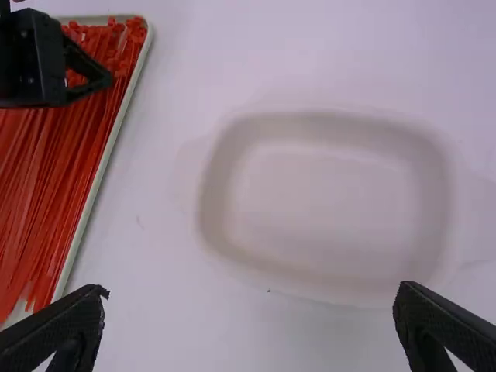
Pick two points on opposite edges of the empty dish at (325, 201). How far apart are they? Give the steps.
Real size ≈ 18.2 cm
Edges: (200, 186), (448, 215)
Size in the image = √((448 - 200)² + (215 - 186)²) = 250 px
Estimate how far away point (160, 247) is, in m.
0.284
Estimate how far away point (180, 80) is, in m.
0.338
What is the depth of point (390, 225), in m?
0.240
